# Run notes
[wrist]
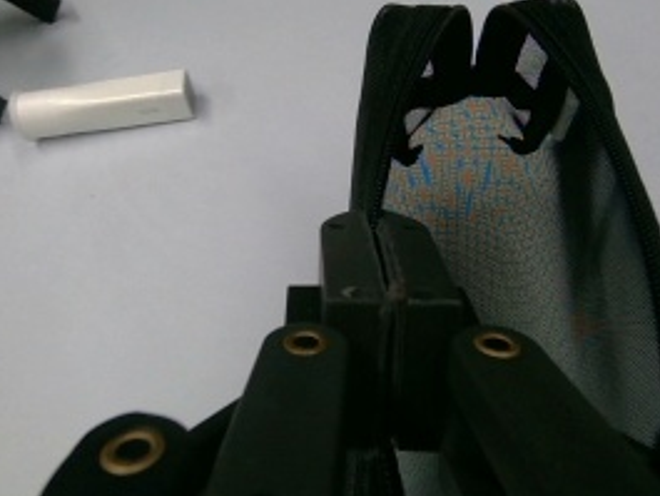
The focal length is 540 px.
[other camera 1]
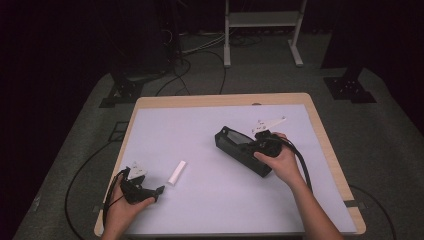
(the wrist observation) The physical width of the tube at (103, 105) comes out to 0.9 inches.
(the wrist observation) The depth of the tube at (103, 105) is 10.5 inches.
